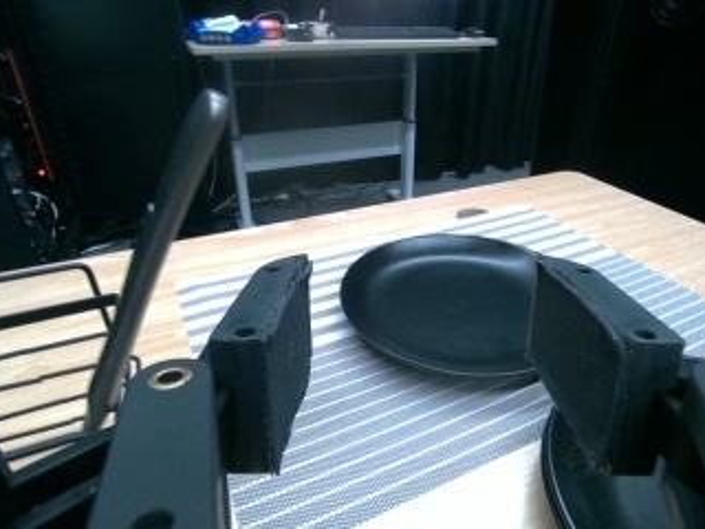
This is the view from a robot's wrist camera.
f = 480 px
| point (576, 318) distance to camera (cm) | 8.2 |
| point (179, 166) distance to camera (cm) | 14.1 |
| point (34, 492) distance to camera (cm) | 6.1 |
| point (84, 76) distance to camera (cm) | 158.5 |
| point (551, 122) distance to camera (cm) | 148.9 |
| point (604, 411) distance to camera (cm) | 7.3 |
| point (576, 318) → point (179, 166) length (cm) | 11.4 |
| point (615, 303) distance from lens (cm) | 7.8 |
